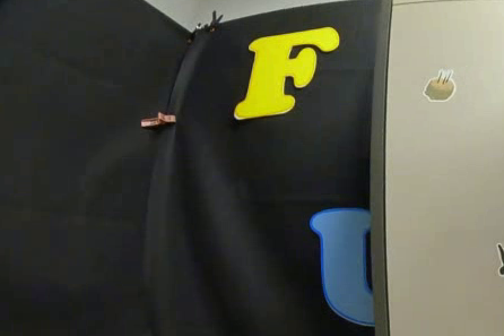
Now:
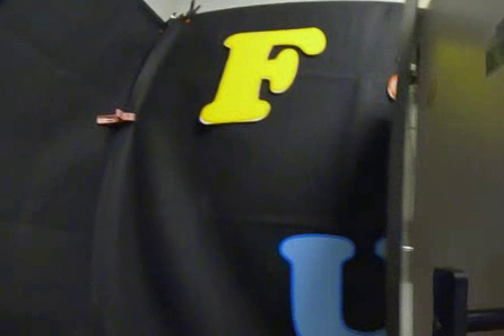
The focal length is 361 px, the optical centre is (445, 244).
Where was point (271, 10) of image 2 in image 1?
[288, 14]
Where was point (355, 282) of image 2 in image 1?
hidden
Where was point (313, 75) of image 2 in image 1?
[331, 69]
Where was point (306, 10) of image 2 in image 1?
[321, 11]
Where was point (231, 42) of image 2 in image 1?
[254, 46]
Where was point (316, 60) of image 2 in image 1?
[333, 55]
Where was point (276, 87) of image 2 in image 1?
[299, 82]
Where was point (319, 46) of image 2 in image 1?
[334, 43]
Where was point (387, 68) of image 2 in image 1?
hidden
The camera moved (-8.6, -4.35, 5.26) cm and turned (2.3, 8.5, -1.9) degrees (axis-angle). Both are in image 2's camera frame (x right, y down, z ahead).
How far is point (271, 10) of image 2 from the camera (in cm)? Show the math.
Same point in image 1: (288, 14)
Lens distortion: too large to triangulate
Depth ≈ 69.7 cm
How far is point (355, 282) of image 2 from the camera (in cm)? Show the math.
Same point in image 1: hidden, so can't triangulate
Depth ≈ 72.5 cm
